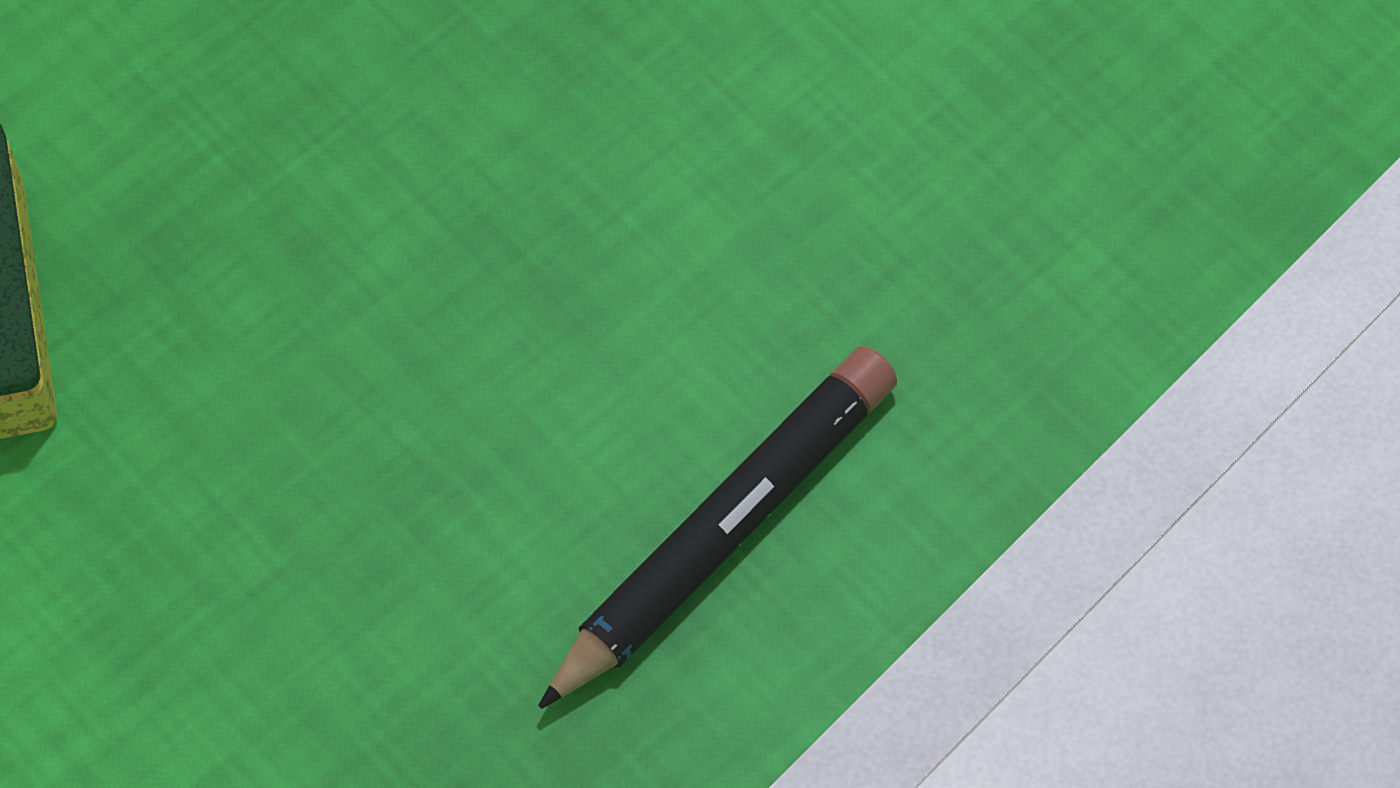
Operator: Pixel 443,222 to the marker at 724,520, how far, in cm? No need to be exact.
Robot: 10 cm
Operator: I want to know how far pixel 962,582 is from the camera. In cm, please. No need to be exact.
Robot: 70 cm
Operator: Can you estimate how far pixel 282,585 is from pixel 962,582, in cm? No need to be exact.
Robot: 15 cm
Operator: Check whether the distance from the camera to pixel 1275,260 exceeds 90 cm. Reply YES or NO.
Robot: NO
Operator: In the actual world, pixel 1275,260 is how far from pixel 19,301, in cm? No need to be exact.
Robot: 28 cm
